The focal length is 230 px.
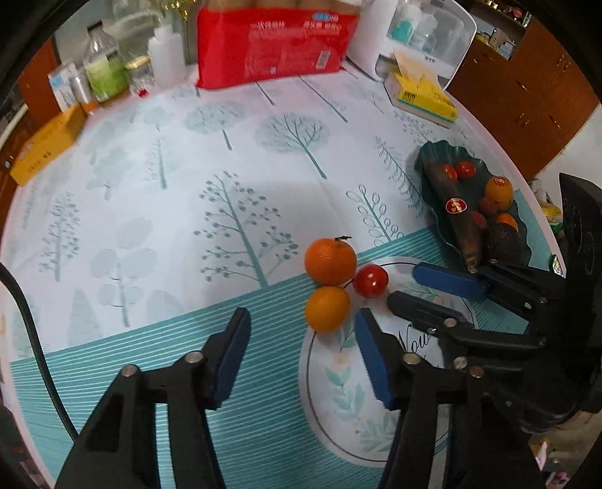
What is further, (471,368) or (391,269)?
(391,269)

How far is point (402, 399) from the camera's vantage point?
61mm

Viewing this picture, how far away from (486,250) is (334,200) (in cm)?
18.0

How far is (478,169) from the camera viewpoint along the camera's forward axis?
276 millimetres

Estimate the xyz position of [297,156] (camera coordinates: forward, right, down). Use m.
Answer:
(0.239, -0.002, -0.108)

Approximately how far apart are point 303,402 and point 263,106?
1.135 ft

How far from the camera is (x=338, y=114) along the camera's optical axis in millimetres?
287

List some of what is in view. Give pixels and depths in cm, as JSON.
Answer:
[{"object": "red tomato", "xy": [371, 280], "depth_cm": 17.2}, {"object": "dark green plate", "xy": [428, 155], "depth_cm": 24.6}]

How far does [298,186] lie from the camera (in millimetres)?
222

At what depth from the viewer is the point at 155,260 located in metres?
0.17

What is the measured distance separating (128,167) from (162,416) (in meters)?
0.26

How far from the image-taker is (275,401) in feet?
0.48

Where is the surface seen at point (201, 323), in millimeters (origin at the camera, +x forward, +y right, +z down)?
(161, -76, 52)

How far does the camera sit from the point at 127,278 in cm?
16.2

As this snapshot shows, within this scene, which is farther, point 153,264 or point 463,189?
point 463,189

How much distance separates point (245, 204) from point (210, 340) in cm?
14.4

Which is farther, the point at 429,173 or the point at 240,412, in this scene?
the point at 429,173

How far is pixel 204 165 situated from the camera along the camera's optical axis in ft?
0.71
